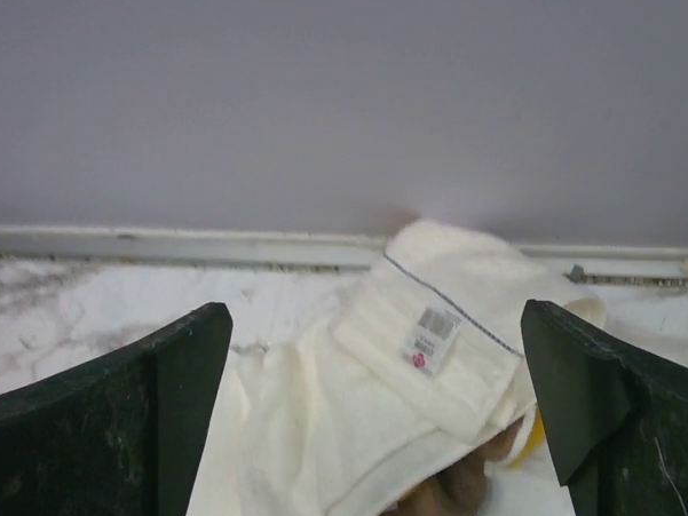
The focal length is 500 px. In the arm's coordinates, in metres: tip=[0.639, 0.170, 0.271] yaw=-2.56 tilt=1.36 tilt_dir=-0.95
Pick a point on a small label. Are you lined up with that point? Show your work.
Small label: pixel (437, 325)
Going straight down, the gripper lands at: (442, 411)
Gap right in the picture ≈ 0.000 m
Gap up in the picture ≈ 0.051 m
Picture right, in the arm's axes = (cos(yaw), sin(yaw)) = (cos(-2.56), sin(-2.56)) = (-0.836, -0.549)
Picture up, in the arm's axes = (-sin(yaw), cos(yaw)) = (0.549, -0.836)
Move = gap right * picture right + gap up * picture up = 0.000 * (-0.836, -0.549) + 0.051 * (0.549, -0.836) = (0.028, -0.043) m
Goal = tip + move = (0.639, 0.170) + (0.028, -0.043) = (0.667, 0.127) m
Length of the move = sqrt(0.028^2 + (-0.043)^2) = 0.051 m
Lined up (within 0.02 m)? 0.051 >= 0.02, so no
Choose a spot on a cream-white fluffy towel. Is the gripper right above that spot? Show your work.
Cream-white fluffy towel: pixel (370, 399)
Going straight down, the gripper lands at: (442, 411)
Gap right in the picture ≈ -0.049 m
Gap up in the picture ≈ 0.011 m
Picture right, in the arm's axes = (cos(yaw), sin(yaw)) = (cos(-2.56), sin(-2.56)) = (-0.836, -0.549)
Picture up, in the arm's axes = (-sin(yaw), cos(yaw)) = (0.549, -0.836)
Move = gap right * picture right + gap up * picture up = -0.049 * (-0.836, -0.549) + 0.011 * (0.549, -0.836) = (0.047, 0.018) m
Goal = tip + move = (0.639, 0.170) + (0.047, 0.018) = (0.686, 0.188) m
Length of the move = sqrt(0.047^2 + 0.018^2) = 0.050 m
Lined up (within 0.02 m)? 0.050 >= 0.02, so no
